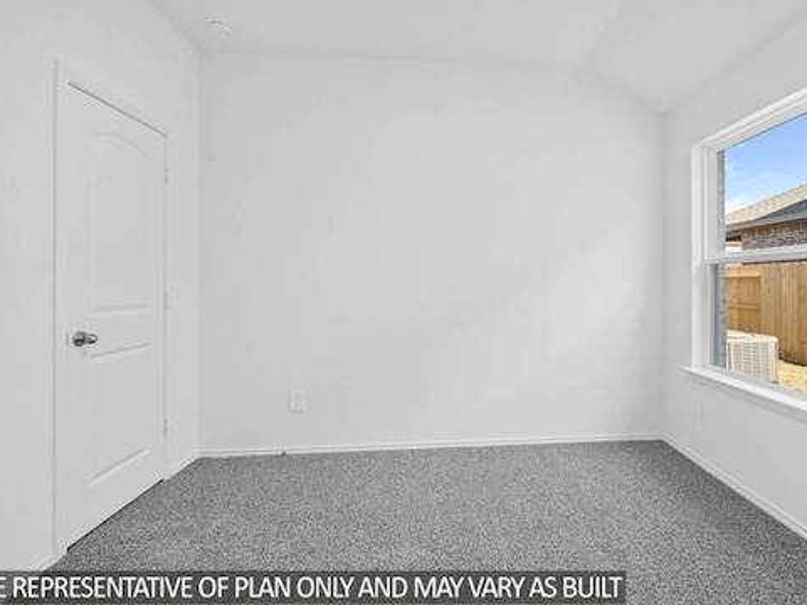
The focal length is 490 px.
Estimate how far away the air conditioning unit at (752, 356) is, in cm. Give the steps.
Edge pixels: (725, 357), (779, 357)
Real span ≈ 29.0 cm
Span in pixels = 779 - 725 = 54 px
Distance = focal length · real span / span in pixels = 490 · 29.0 / 54 = 263.1 cm
